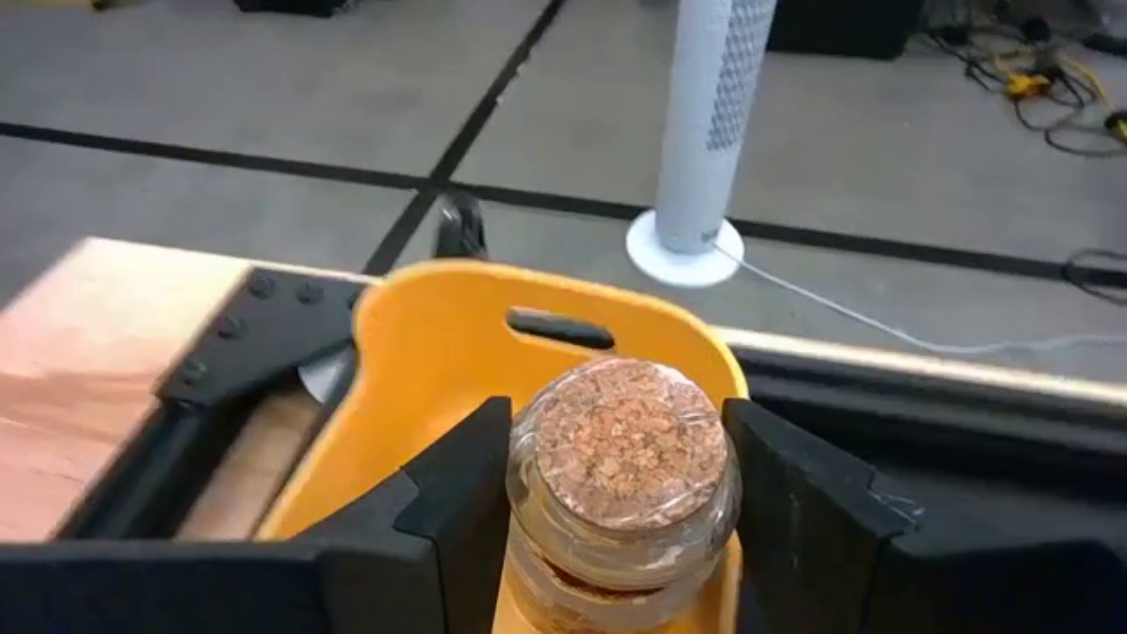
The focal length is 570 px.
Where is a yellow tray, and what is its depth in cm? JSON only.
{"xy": [448, 358], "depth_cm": 17.2}
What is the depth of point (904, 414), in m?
0.176
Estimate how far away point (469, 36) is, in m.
2.329
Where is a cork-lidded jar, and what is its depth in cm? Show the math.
Pixel: (624, 472)
Endpoints: (509, 497), (738, 491)
Size in pixels = √((738 − 509)² + (497 − 491)²) = 229 px
Physical size ≈ 3.6 cm
Depth = focal length × physical size / size in pixels = 570 × 3.6 / 229 = 9.0 cm
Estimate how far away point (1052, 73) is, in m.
1.966
